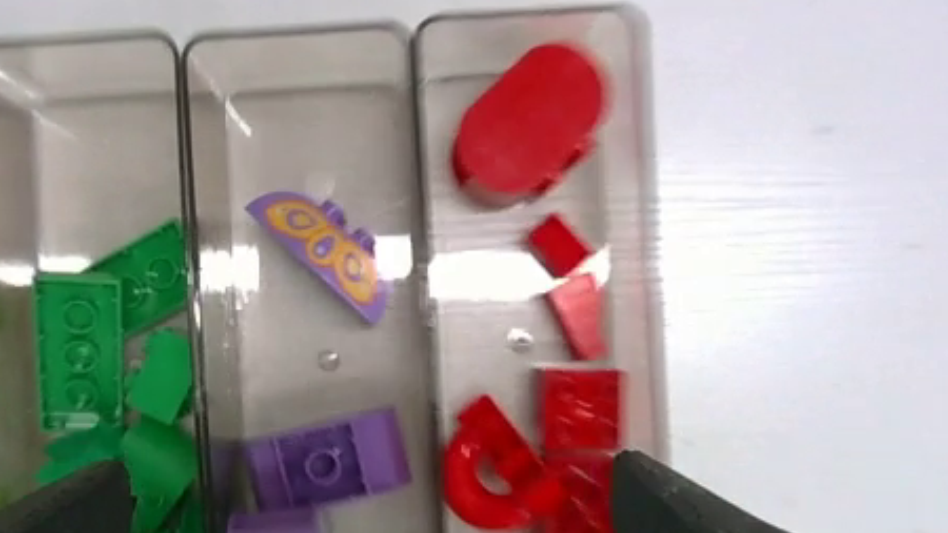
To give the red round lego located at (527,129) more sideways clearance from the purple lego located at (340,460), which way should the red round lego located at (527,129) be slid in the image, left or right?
Right.
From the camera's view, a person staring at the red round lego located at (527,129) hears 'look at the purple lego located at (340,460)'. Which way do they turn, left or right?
Left.
